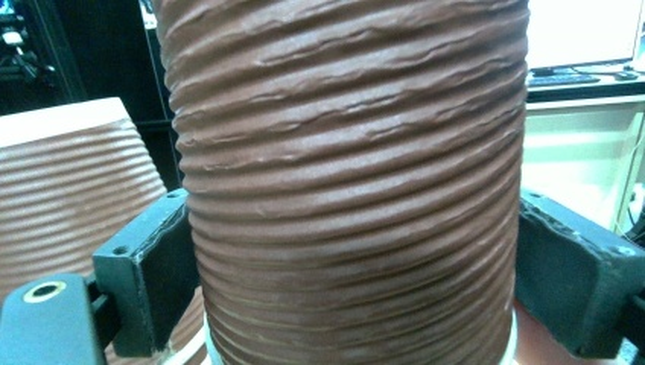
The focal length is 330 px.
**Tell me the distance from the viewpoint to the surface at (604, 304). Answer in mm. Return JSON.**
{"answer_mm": 64}

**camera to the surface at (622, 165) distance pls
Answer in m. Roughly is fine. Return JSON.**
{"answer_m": 1.36}

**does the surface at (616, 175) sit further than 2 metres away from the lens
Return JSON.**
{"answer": false}

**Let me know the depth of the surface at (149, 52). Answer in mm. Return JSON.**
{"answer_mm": 1150}

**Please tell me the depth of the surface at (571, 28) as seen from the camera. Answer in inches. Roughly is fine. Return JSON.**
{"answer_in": 59}

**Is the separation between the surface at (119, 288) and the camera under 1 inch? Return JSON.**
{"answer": false}

